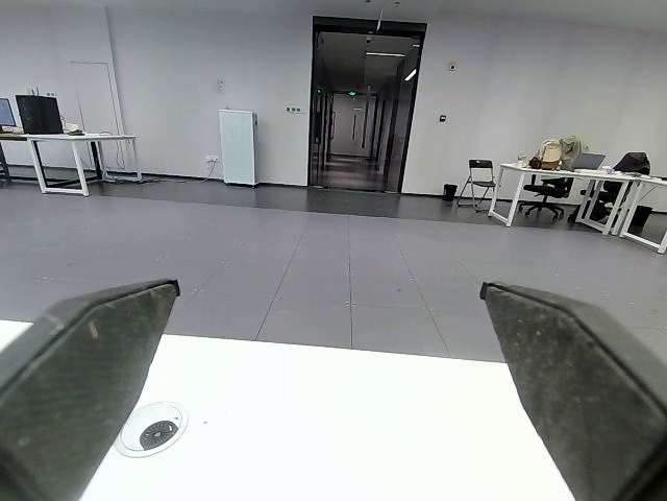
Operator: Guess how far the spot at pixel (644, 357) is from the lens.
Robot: About 5.5 cm from the camera.
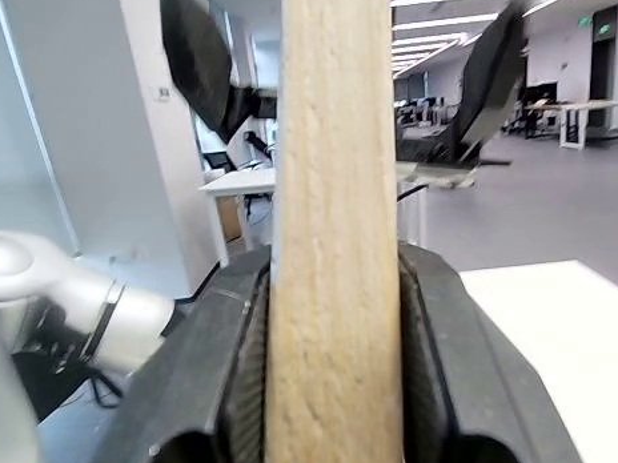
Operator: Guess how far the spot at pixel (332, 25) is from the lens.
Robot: About 8.0 cm from the camera.
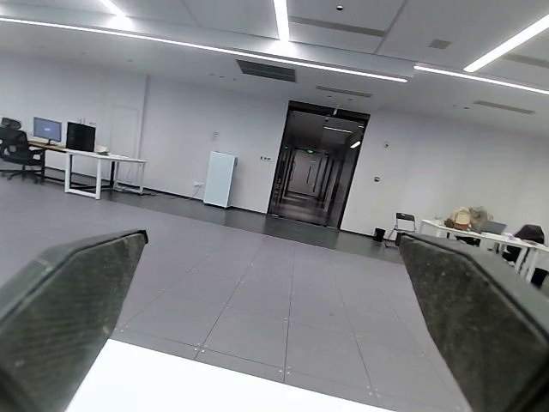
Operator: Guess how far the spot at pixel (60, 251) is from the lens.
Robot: About 6.5 cm from the camera.
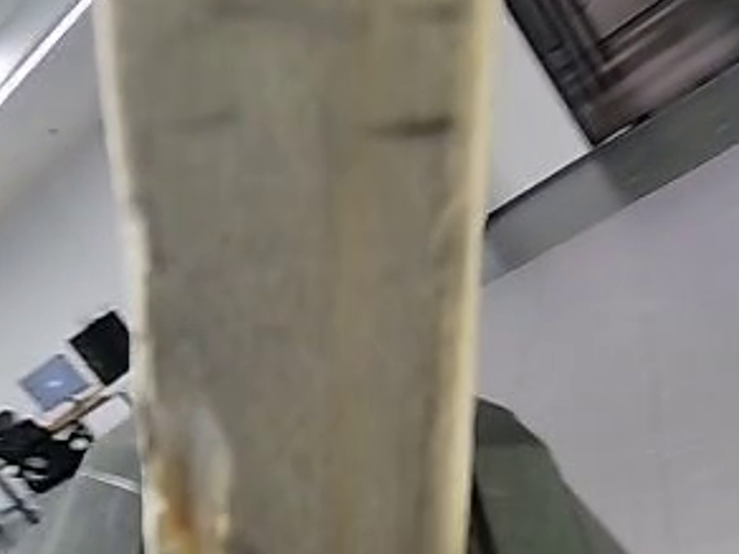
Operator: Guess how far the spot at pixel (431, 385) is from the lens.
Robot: About 5.7 cm from the camera.
